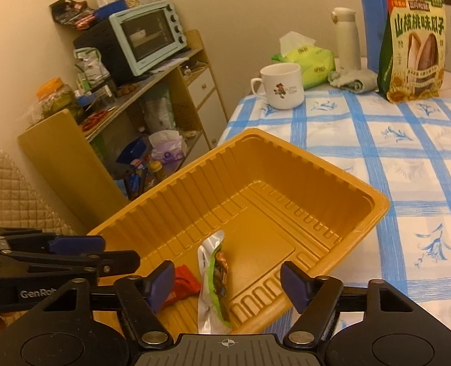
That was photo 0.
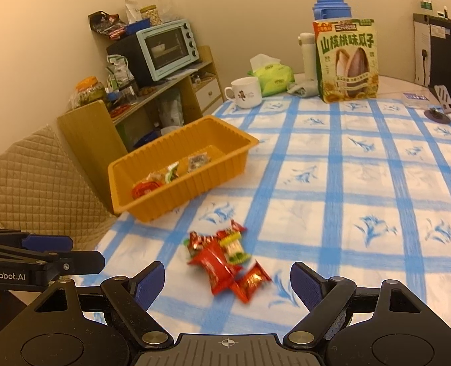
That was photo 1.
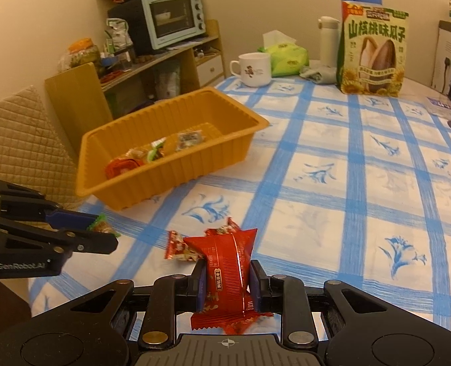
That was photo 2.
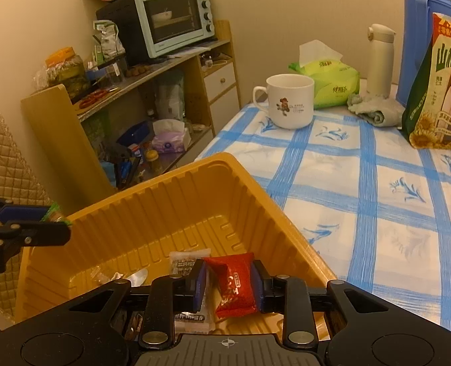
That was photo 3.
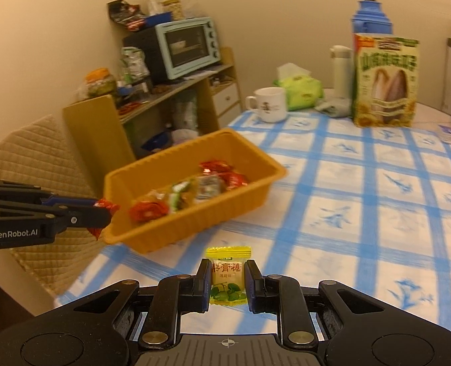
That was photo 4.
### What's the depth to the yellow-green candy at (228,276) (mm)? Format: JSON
{"value_mm": 128}

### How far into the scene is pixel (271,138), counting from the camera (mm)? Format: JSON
{"value_mm": 582}

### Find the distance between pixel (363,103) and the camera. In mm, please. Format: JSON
{"value_mm": 533}

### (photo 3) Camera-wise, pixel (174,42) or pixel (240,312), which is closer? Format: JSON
{"value": "pixel (240,312)"}

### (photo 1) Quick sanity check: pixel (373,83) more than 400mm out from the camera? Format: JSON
{"value": true}

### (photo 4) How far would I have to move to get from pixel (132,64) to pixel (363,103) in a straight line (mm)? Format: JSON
{"value_mm": 1057}

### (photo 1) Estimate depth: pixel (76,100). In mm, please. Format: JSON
{"value_mm": 982}

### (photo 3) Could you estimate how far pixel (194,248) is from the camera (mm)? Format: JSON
{"value_mm": 267}

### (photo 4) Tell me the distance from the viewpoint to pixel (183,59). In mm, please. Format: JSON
{"value_mm": 1169}

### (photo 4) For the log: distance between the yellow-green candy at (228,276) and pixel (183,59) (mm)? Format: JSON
{"value_mm": 1267}

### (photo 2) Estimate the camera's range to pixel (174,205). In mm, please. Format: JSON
{"value_mm": 331}

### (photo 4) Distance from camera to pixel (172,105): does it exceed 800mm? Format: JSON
{"value": true}

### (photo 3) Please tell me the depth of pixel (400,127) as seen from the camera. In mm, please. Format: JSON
{"value_mm": 393}

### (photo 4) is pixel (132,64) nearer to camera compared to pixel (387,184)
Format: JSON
{"value": false}

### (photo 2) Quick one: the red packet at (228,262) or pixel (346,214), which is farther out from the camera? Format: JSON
{"value": "pixel (346,214)"}

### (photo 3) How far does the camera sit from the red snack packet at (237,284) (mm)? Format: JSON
{"value_mm": 194}

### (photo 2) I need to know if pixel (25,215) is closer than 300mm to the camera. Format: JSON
{"value": true}

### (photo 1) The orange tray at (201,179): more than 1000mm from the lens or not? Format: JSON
{"value": false}

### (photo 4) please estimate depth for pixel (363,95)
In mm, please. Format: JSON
{"value_mm": 516}

